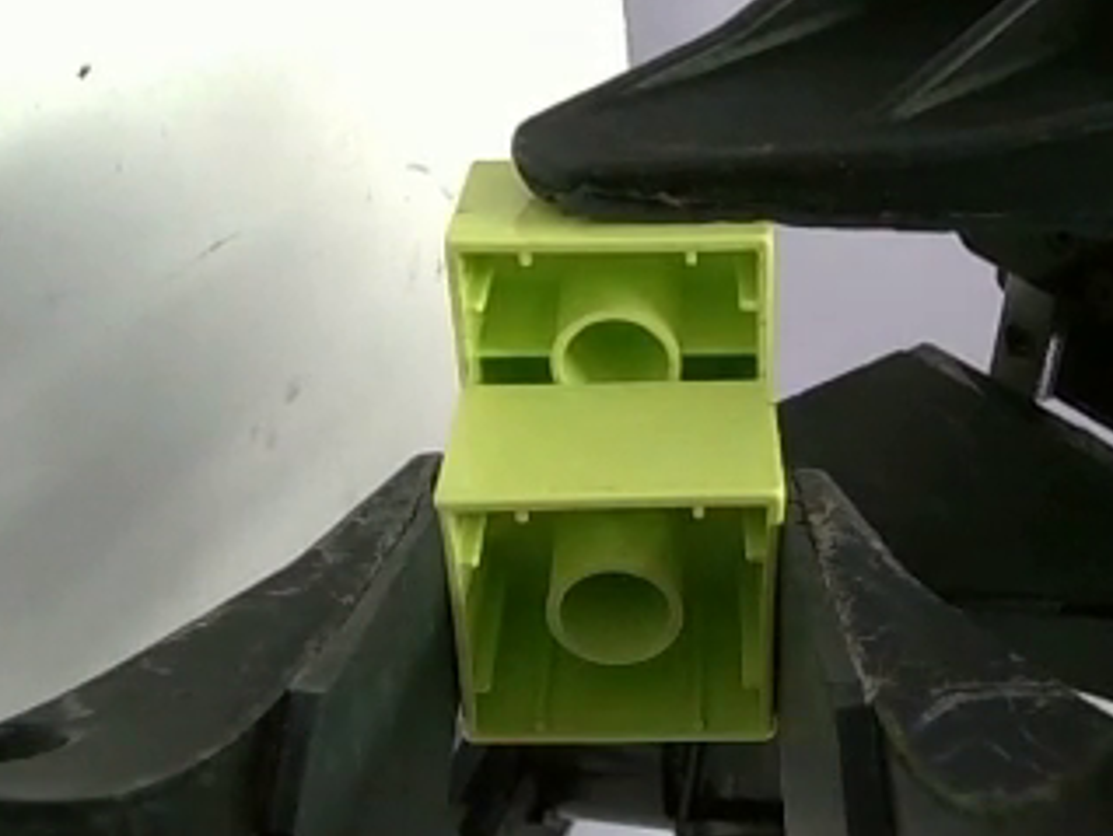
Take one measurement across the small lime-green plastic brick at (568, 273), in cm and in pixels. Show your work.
Physical size ≈ 3.2 cm
Endpoints: (449, 272), (771, 276)
Size in pixels = sqrt((771 - 449)^2 + (276 - 272)^2) = 322 px
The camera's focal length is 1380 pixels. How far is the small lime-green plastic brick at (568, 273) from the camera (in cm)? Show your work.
Depth = focal length * physical size / size in pixels = 1380 * 3.2 / 322 = 13.7 cm
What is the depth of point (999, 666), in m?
0.089
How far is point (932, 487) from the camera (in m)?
0.182
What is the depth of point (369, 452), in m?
0.423
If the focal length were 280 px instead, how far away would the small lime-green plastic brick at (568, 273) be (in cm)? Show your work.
Depth = focal length * physical size / size in pixels = 280 * 3.2 / 322 = 2.8 cm
